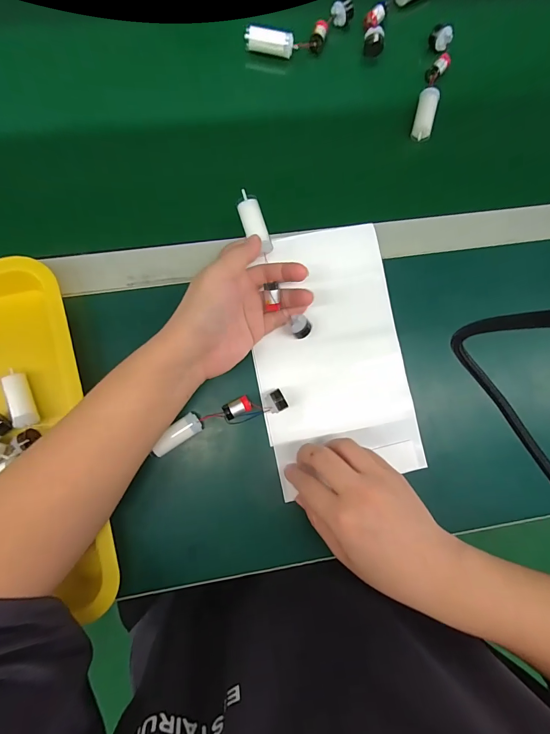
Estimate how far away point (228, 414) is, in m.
0.337
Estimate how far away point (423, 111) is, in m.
0.395
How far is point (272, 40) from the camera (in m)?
0.389
